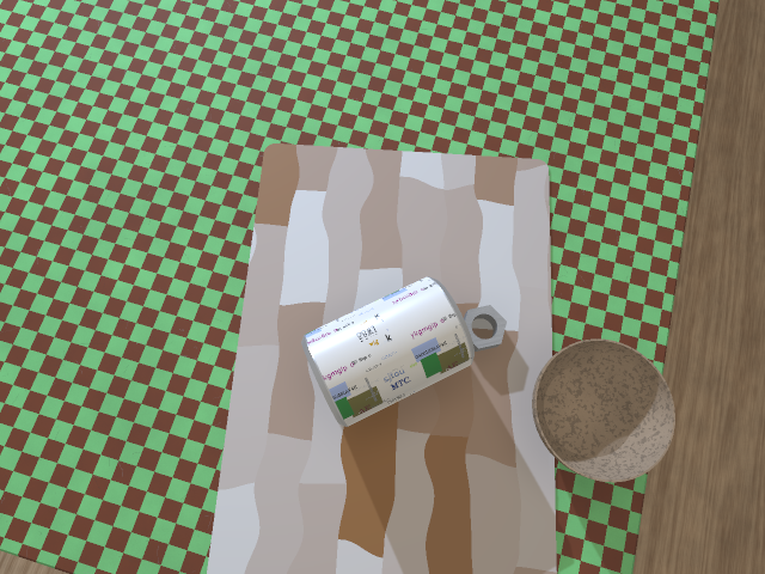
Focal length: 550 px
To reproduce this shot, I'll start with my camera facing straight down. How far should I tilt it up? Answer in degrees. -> 16 deg
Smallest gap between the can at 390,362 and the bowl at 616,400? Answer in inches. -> 2.0 in
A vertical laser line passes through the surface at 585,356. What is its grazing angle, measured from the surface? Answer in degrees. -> 38 deg
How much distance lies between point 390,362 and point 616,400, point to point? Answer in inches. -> 7.6 in
